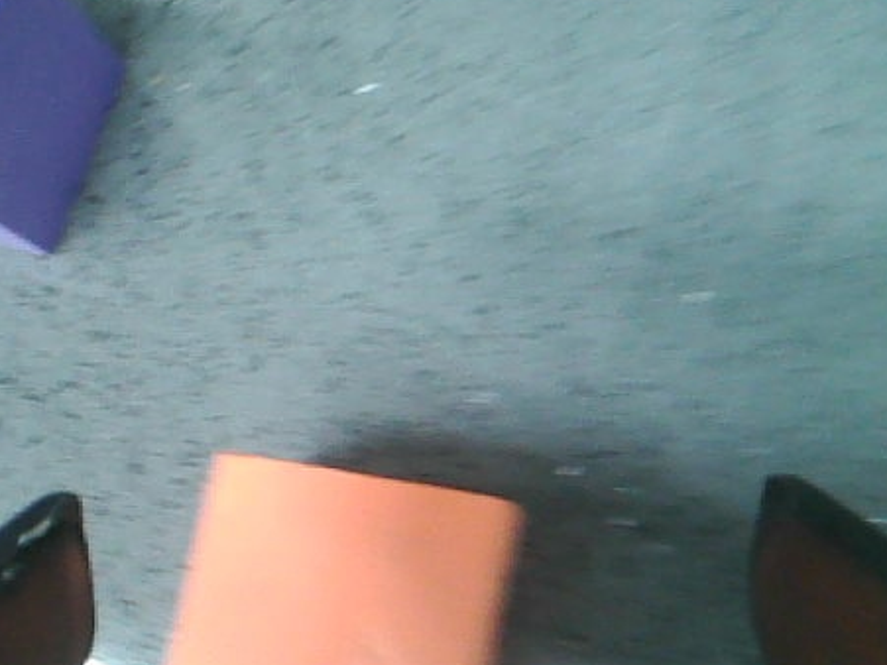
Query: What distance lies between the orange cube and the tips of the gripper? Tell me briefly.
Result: That's about 0.072 m.
